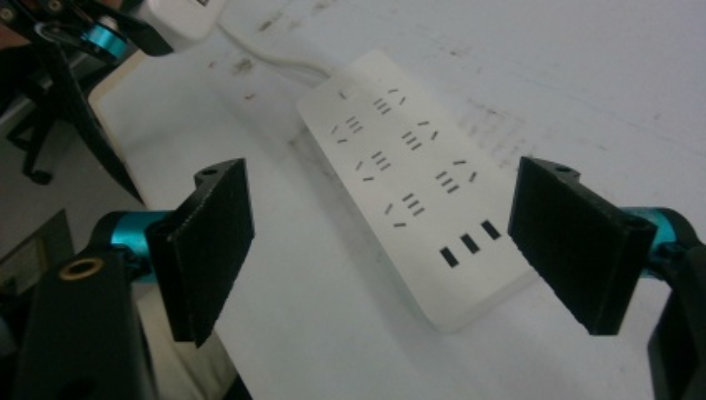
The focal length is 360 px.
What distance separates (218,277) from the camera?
3.59 inches

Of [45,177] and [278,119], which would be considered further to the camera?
[45,177]

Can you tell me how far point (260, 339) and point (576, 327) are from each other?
19.5 cm

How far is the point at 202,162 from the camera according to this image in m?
0.359

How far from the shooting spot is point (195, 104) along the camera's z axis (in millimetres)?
411

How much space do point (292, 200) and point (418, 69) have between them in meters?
0.159

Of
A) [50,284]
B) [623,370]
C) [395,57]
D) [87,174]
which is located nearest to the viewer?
[50,284]

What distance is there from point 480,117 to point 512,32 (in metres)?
0.087

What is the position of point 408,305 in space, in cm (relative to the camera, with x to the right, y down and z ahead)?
(3.6, 6.6, 22.7)

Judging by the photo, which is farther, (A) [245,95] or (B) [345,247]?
(A) [245,95]

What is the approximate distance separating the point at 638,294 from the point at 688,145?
0.097 metres

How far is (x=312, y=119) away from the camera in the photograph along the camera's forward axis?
29.2 centimetres

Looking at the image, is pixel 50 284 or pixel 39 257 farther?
pixel 39 257

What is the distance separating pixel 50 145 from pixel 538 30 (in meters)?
2.452

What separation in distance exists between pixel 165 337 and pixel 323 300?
10.50 inches

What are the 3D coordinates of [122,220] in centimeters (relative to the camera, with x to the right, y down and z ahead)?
(-5.4, 0.5, 8.4)

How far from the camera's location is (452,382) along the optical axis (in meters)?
0.200

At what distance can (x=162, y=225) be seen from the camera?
0.242 feet

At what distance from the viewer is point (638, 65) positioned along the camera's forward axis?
0.244 m

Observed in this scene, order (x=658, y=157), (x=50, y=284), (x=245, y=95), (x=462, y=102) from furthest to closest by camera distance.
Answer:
(x=245, y=95) > (x=462, y=102) > (x=658, y=157) > (x=50, y=284)

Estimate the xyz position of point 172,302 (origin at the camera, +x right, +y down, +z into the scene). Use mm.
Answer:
(-38, 21, 76)

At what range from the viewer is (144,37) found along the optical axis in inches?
7.16

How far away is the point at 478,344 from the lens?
0.204 meters
